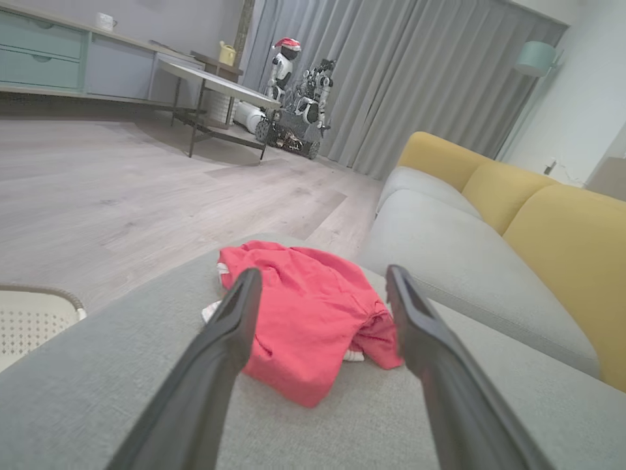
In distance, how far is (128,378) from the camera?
0.760 ft

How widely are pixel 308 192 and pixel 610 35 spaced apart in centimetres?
228.8

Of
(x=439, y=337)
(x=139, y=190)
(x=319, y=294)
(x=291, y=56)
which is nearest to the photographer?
(x=439, y=337)

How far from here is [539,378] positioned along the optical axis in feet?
1.310

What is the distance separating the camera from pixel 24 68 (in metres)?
1.446

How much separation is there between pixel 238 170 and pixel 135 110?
44.76 inches

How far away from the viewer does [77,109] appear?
6.577 feet

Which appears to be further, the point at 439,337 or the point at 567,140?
the point at 567,140

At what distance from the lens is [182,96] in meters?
2.490

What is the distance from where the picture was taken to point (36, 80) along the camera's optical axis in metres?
1.522

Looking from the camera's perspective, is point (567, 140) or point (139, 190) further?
point (567, 140)

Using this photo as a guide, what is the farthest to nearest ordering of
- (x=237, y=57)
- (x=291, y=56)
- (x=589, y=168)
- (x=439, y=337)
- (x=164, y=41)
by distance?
(x=291, y=56) → (x=237, y=57) → (x=164, y=41) → (x=589, y=168) → (x=439, y=337)

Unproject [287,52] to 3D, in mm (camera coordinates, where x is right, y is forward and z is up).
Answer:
(-258, 3387, 1899)

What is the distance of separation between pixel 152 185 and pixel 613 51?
2795 mm

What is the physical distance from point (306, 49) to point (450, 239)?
3.378 m

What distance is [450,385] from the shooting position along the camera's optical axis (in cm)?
6.1

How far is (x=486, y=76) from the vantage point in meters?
3.212

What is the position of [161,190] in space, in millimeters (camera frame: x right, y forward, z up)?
(-653, 1397, 189)

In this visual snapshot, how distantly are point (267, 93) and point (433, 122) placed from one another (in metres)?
1.821

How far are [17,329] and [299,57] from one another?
3.762m

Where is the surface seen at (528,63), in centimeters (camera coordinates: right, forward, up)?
(184.1, 267.0, 146.7)

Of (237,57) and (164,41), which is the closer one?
(164,41)

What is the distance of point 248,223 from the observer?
1.418 meters
